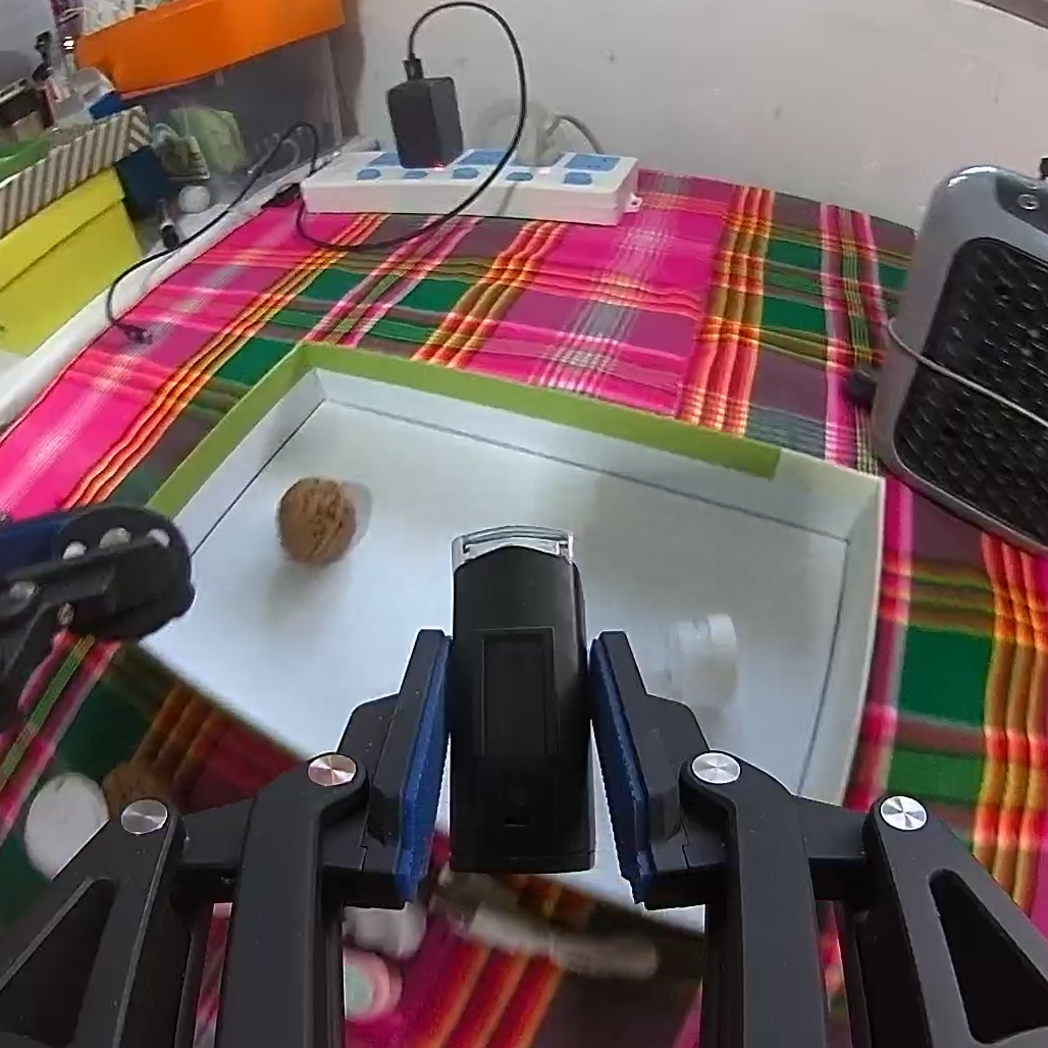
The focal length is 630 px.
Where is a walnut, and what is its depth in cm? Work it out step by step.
Location: (318, 520)
Endpoints: (317, 478), (317, 564)
Apparent size = 564 - 478 = 86 px
Physical size ~ 3.0 cm
Distance from the camera = focal length * physical size / apparent size = 630 * 3.0 / 86 = 22.0 cm
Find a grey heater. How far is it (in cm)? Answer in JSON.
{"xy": [1040, 360], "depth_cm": 14.6}
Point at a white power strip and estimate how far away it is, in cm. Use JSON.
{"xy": [469, 181], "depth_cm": 39.4}
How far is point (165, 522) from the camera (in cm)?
17.2
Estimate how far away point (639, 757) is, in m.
0.080
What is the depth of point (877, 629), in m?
0.187
